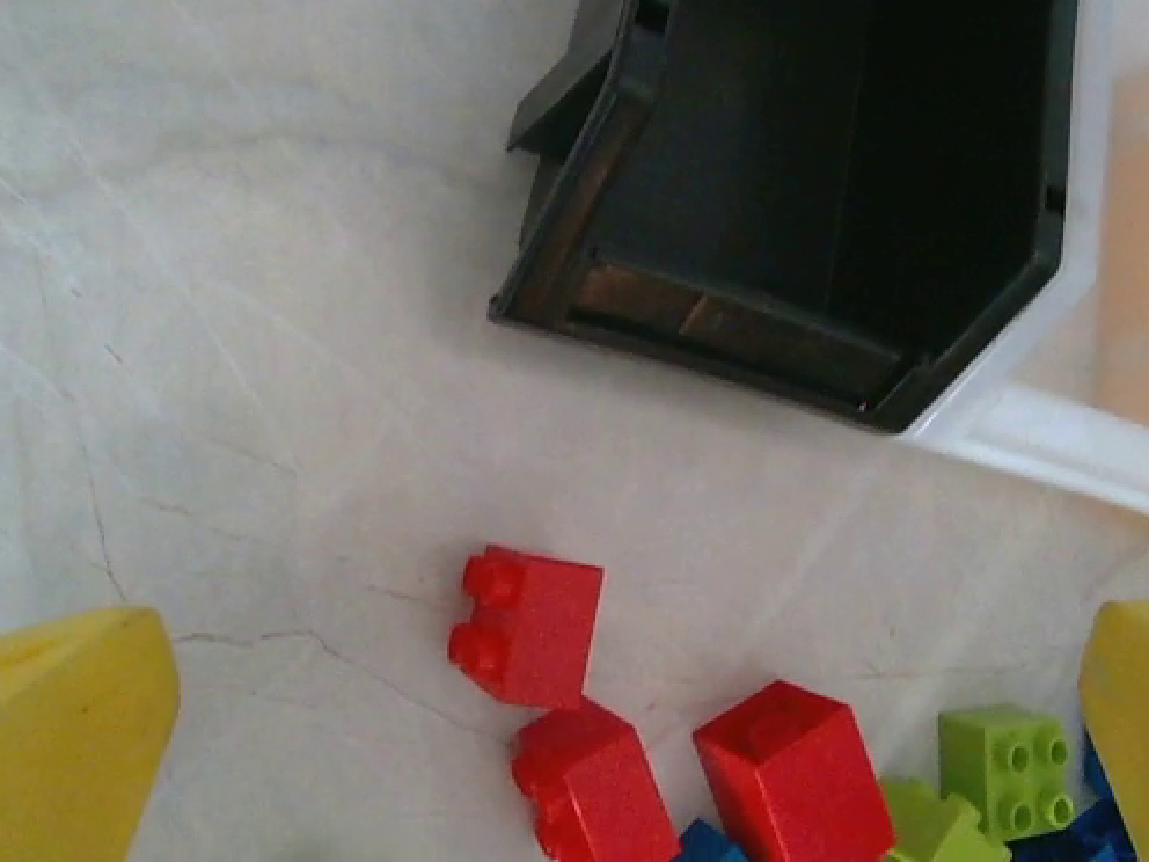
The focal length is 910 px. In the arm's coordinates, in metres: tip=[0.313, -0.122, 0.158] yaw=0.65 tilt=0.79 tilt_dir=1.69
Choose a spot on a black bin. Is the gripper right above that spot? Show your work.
Black bin: at (865, 98)
Going straight down, the gripper lands at: (354, 564)
Error right in the image ≈ 0.154 m
Error up in the image ≈ 0.143 m
Image right, in the arm's axes = (cos(yaw), sin(yaw)) = (cos(0.65), sin(0.65)) = (0.796, 0.605)
Image up, in the arm's axes = (-sin(yaw), cos(yaw)) = (-0.605, 0.796)
Move = error right × image right + error up × image up = 0.154 × (0.796, 0.605) + 0.143 × (-0.605, 0.796) = (0.036, 0.207) m
Target = tip + move = (0.313, -0.122) + (0.036, 0.207) = (0.349, 0.085) m
Distance to move = √(0.036² + 0.207²) = 0.210 m
Lined up (within 0.02 m)? 0.210 ≥ 0.02, so no
